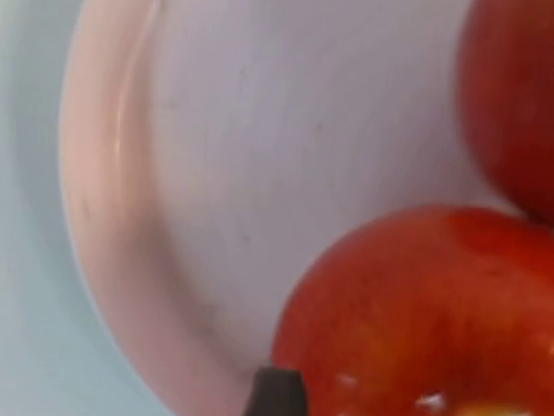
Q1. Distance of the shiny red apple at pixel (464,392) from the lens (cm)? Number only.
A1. 15.1

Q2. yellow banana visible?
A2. No

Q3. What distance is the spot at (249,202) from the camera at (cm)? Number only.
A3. 22.6

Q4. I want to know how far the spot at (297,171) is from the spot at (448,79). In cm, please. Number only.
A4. 4.7

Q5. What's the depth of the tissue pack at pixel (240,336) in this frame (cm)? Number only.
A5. No tissue pack in this image

